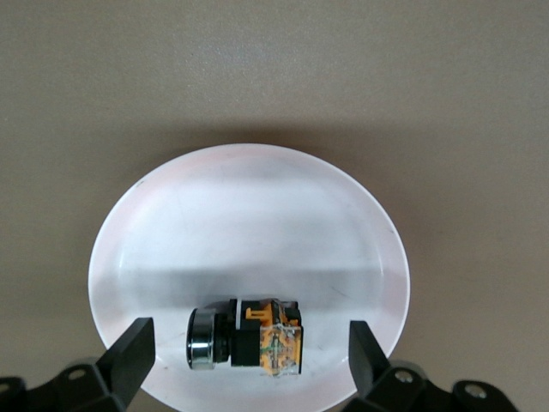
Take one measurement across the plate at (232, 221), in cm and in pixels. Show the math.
True span ~ 17.9 cm
Edges: (88, 278), (408, 278)
Span in the image = 408 - 88 = 320 px
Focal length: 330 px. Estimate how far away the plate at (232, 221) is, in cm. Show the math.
Distance from the camera = focal length * true span / span in the image = 330 * 17.9 / 320 = 18.5 cm
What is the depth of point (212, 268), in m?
0.205
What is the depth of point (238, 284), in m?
0.208
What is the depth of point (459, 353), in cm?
22.5
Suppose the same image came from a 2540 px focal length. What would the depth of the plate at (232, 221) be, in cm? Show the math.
Distance from the camera = focal length * true span / span in the image = 2540 * 17.9 / 320 = 142.1 cm
